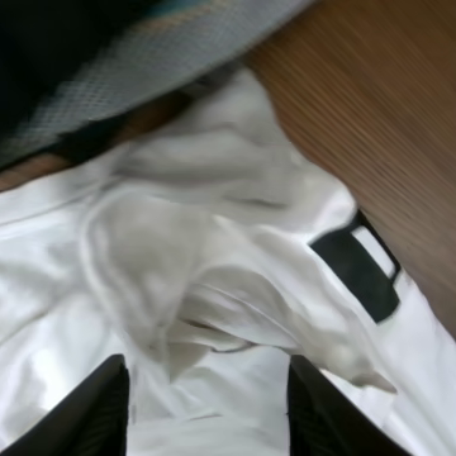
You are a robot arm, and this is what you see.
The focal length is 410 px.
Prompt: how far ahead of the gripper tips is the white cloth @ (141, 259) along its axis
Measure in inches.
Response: 4 inches.

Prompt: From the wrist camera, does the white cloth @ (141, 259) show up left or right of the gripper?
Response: Left.

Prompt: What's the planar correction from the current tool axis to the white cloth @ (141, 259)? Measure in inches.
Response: 1 inch to the left, 1 inch down.

